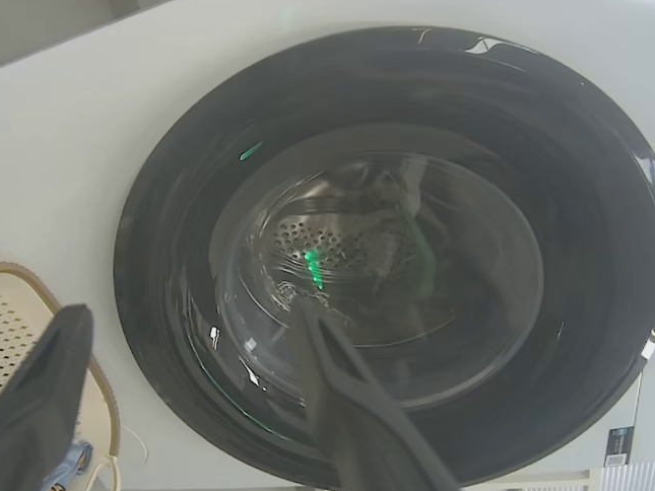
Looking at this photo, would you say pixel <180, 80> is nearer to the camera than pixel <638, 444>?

yes

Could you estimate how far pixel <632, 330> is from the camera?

~49.7 centimetres

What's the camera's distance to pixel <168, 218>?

~40.7 centimetres

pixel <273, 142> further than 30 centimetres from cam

yes

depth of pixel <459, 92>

~37.2 centimetres

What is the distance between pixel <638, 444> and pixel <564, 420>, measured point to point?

~14.5 centimetres

